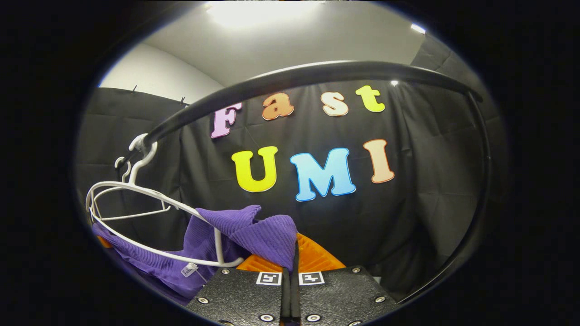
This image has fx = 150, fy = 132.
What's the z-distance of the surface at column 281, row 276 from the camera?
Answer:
The surface at column 281, row 276 appears at a camera distance of 6.5 cm.
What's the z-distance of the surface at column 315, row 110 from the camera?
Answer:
The surface at column 315, row 110 appears at a camera distance of 90.2 cm.
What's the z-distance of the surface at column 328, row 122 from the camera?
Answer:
The surface at column 328, row 122 appears at a camera distance of 87.5 cm.
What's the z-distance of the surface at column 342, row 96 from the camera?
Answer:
The surface at column 342, row 96 appears at a camera distance of 88.8 cm.
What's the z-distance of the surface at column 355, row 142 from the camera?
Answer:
The surface at column 355, row 142 appears at a camera distance of 82.8 cm.
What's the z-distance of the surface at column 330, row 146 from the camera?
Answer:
The surface at column 330, row 146 appears at a camera distance of 85.0 cm.
